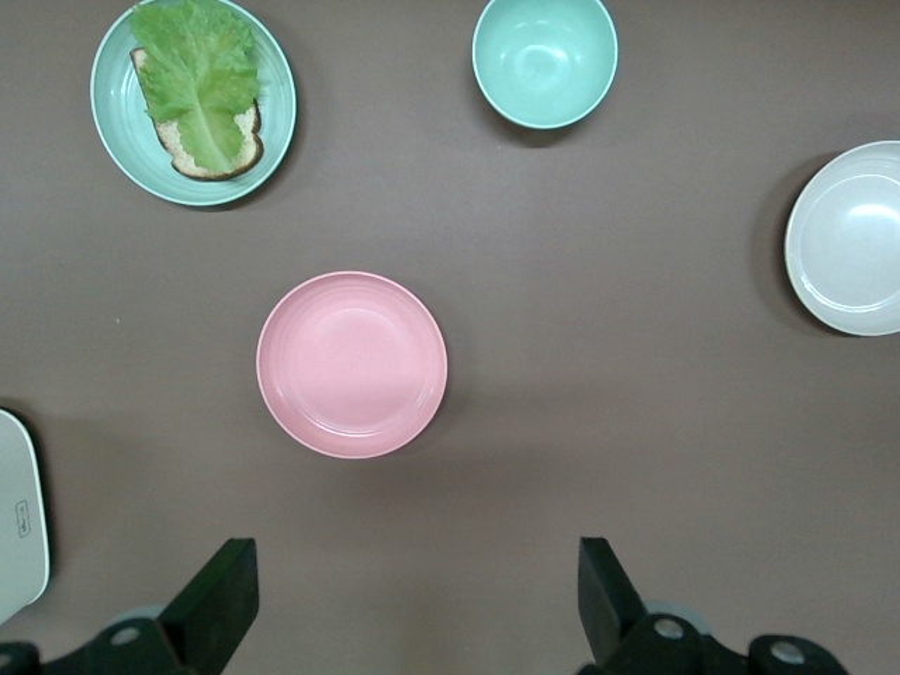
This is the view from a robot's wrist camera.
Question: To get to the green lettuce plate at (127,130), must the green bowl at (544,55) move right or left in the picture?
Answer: left

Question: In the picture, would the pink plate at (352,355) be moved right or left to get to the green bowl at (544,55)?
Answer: right

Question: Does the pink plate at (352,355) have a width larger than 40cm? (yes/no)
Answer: no

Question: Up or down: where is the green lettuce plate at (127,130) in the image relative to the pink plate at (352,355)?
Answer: up

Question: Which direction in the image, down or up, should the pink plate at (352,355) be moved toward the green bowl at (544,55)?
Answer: up

